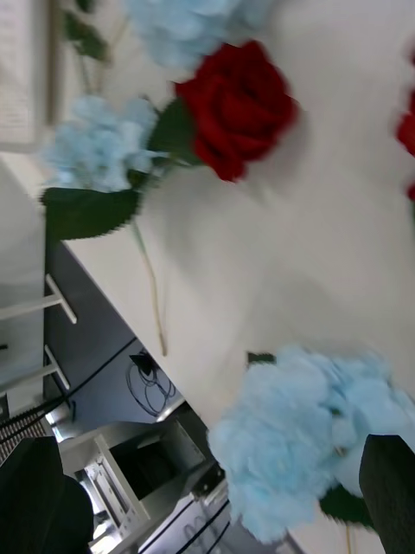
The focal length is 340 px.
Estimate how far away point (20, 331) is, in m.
3.330
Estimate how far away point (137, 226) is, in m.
0.446
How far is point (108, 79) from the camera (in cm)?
41.1
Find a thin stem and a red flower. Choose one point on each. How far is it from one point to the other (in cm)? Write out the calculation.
Thin stem: at (155, 297), depth: about 45.7 cm
Red flower: at (235, 106), depth: about 21.9 cm
Offset in the image plane: about 16.1 cm
Depth offset = 45.7 - 21.9 = 23.8 cm
Straight-line distance = sqrt(offset in the image plane^2 + depth offset^2) = sqrt(16.1^2 + 23.8^2) = 28.7 cm
